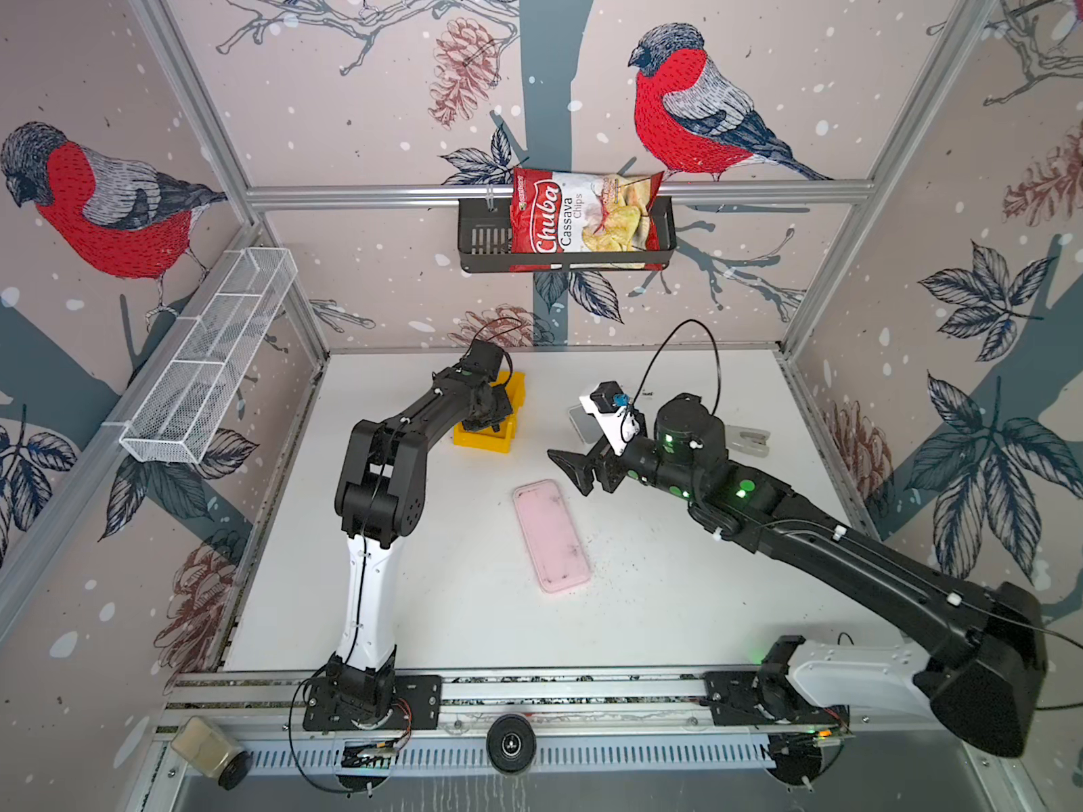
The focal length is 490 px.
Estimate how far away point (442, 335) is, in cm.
124.7
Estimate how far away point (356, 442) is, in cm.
59.3
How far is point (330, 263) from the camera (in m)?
1.088
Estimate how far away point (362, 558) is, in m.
0.600
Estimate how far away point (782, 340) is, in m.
1.259
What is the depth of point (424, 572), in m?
0.878
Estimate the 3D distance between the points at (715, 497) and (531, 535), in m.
0.426
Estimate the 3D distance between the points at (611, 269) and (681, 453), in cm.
49.0
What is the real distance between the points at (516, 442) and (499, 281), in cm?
37.4
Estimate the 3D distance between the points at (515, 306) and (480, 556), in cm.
59.0
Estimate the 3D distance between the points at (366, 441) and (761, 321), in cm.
102.4
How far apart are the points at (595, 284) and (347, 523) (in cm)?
78.5
